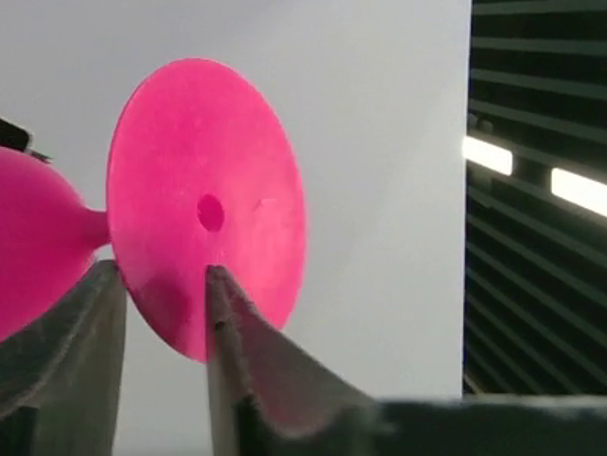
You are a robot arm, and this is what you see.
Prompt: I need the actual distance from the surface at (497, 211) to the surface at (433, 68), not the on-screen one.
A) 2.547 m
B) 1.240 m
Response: A) 2.547 m

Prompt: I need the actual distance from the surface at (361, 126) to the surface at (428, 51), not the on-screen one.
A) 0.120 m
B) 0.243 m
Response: A) 0.120 m

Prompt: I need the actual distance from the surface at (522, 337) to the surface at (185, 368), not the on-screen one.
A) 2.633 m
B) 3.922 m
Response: A) 2.633 m

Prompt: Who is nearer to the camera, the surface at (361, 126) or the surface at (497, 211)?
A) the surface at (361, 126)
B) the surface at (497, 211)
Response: A) the surface at (361, 126)

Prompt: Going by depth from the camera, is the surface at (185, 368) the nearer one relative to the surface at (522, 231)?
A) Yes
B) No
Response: A) Yes

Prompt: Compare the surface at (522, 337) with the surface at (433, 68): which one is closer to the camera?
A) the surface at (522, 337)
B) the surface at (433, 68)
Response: B) the surface at (433, 68)

